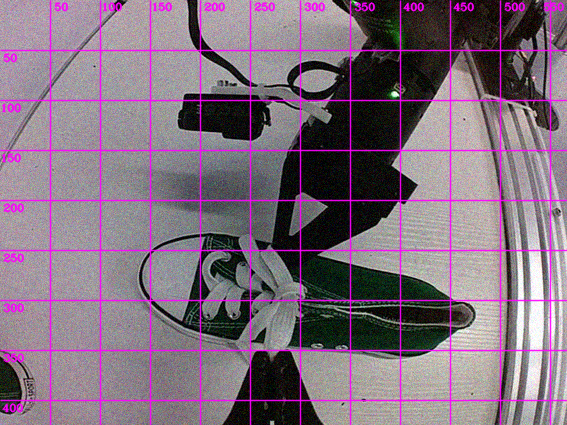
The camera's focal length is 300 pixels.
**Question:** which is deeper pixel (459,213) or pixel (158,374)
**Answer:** pixel (459,213)

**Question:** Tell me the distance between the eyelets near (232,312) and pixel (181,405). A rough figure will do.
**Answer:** around 109 mm

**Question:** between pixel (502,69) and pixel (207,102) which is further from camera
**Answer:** pixel (502,69)

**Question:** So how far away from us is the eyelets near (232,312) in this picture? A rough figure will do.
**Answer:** around 202 mm

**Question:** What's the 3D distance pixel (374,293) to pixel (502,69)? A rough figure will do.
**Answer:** around 409 mm

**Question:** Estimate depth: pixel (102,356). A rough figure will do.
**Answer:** around 231 mm

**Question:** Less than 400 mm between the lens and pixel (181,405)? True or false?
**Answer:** true

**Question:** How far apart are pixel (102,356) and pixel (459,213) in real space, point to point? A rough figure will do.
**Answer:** around 381 mm

